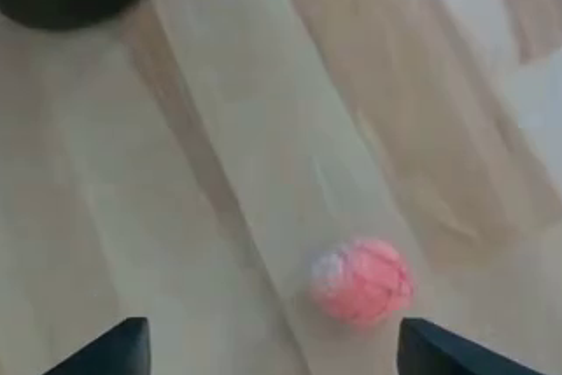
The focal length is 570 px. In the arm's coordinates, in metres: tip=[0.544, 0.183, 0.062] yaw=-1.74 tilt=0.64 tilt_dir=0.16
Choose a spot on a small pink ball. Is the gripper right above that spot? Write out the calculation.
Small pink ball: pixel (363, 283)
Where the gripper would land: (322, 360)
Error right in the image ≈ 0.013 m
Error up in the image ≈ 0.020 m
Image right, in the arm's axes = (cos(yaw), sin(yaw)) = (cos(-1.74), sin(-1.74)) = (-0.168, -0.986)
Image up, in the arm's axes = (-sin(yaw), cos(yaw)) = (0.986, -0.168)
Move = error right × image right + error up × image up = 0.013 × (-0.168, -0.986) + 0.020 × (0.986, -0.168) = (0.018, -0.016) m
Target = tip + move = (0.544, 0.183) + (0.018, -0.016) = (0.562, 0.167) m
Distance to move = √(0.018² + (-0.016)²) = 0.024 m
Lined up (within 0.02 m)? 0.024 ≥ 0.02, so no
